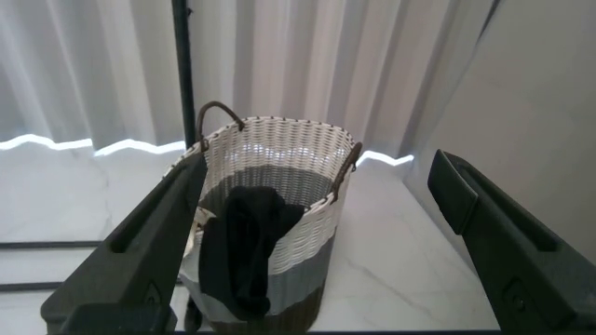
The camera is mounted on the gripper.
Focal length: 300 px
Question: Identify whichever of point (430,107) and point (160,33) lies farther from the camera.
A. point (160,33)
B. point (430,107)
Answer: B

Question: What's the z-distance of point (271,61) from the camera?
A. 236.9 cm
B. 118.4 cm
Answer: B

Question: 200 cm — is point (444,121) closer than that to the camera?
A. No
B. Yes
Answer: B

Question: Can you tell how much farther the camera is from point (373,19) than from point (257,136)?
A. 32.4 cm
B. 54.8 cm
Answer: A

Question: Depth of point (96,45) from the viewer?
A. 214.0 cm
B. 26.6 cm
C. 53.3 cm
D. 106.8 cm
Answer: D

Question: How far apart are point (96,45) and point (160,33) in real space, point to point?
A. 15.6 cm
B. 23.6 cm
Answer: B

